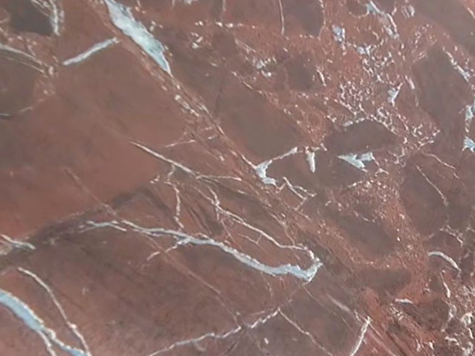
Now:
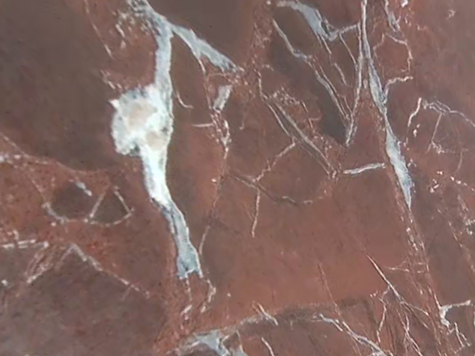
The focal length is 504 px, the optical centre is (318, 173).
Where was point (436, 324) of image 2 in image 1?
[257, 186]
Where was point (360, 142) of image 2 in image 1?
[74, 25]
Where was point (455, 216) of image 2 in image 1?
[239, 64]
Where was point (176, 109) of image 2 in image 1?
out of view
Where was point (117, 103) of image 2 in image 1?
out of view
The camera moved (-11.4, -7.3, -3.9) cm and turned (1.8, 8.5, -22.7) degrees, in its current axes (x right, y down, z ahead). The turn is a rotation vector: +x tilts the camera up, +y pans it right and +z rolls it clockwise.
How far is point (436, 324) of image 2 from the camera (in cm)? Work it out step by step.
Match in image 1: (257, 186)
Lens distortion: small, but non-square pixels can throw off triangulation
Estimated depth ≈ 24.3 cm
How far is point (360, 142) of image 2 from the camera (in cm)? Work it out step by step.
Match in image 1: (74, 25)
Lens distortion: small, but non-square pixels can throw off triangulation
Estimated depth ≈ 22.3 cm
